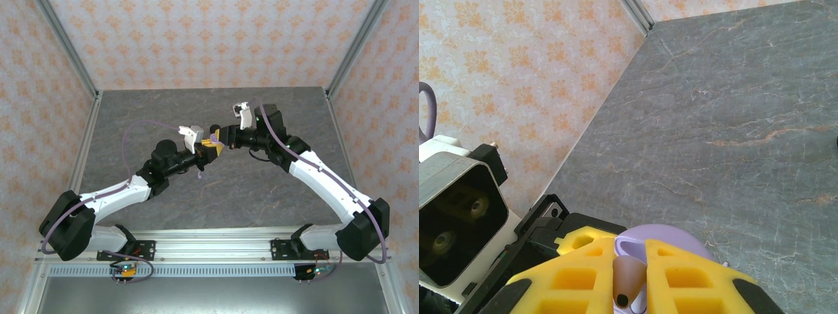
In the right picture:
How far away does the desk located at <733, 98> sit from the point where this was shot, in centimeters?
45.0 centimeters, roughly.
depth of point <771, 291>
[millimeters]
Close to 290 millimeters.
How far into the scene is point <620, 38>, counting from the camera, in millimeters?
It's roughly 769 millimeters from the lens.
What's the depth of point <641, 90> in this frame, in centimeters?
62.8 centimeters.
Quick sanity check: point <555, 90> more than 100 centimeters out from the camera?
No.
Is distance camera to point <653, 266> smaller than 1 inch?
No.
